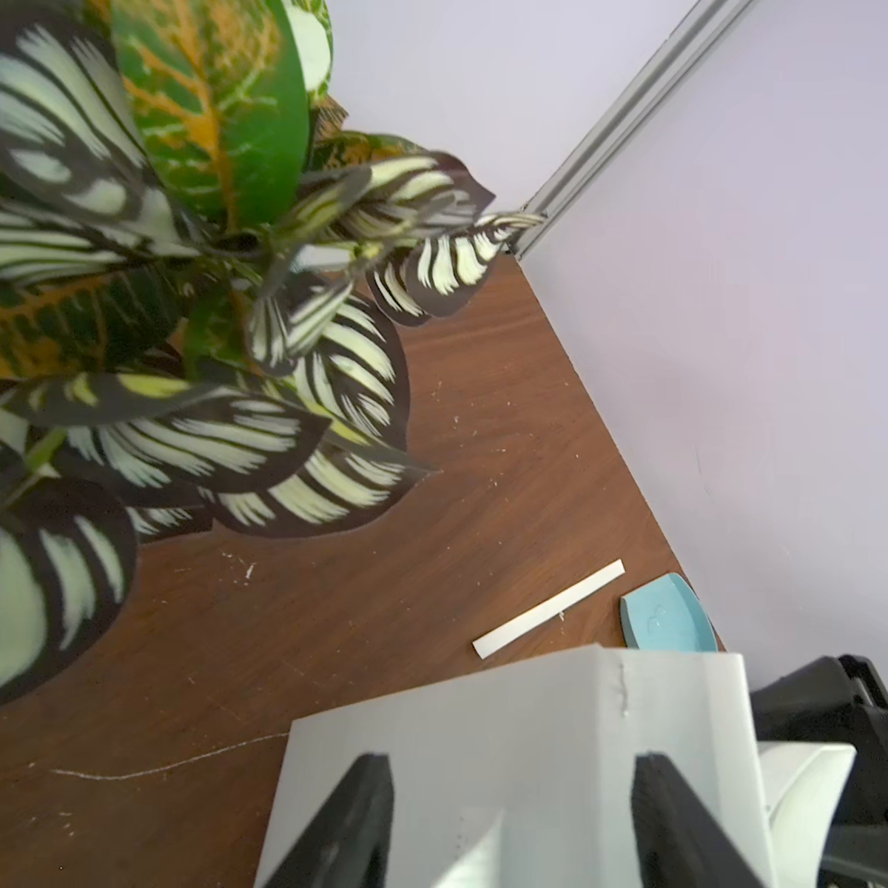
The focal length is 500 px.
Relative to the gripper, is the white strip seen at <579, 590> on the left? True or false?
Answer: False
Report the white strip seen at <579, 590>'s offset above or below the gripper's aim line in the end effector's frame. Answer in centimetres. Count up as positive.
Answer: -23.2
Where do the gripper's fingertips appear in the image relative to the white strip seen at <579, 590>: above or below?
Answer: Below
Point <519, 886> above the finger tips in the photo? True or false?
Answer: False
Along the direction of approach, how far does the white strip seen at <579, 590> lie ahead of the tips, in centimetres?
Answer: 34.4
